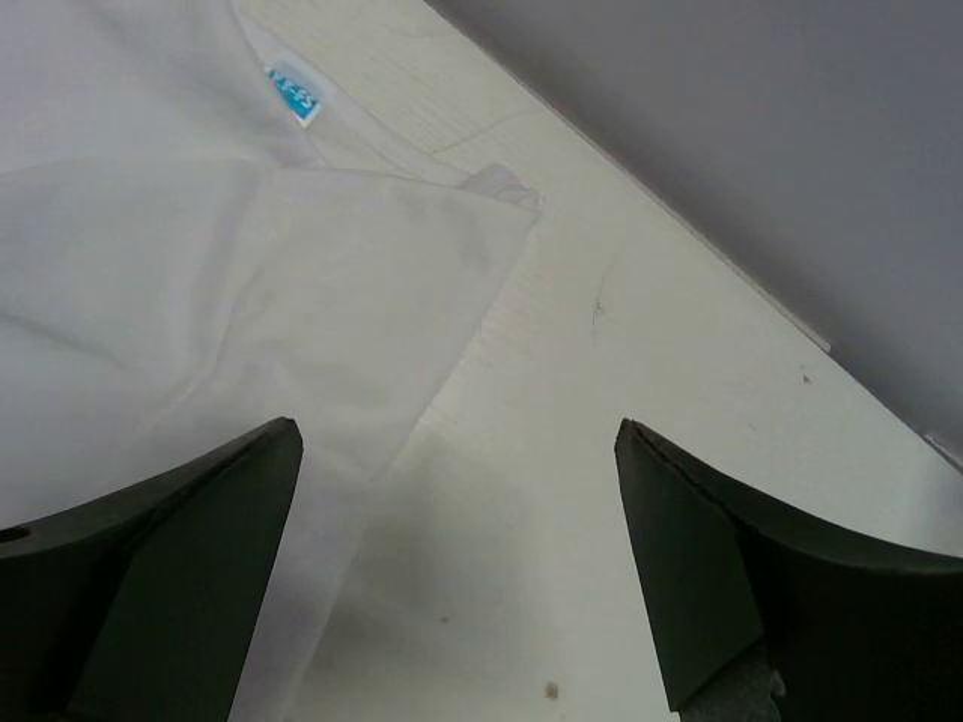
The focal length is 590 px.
Is the claim 'the small blue label @ (298, 98) is not on the right side of the photo' correct?
yes
For someone facing the lens head-on, which arm, left or right, could reach the small blue label @ (298, 98) without crossing their body?
right
Which image direction, left or right, takes a centred tool away from the white cloth @ (205, 285)?
right
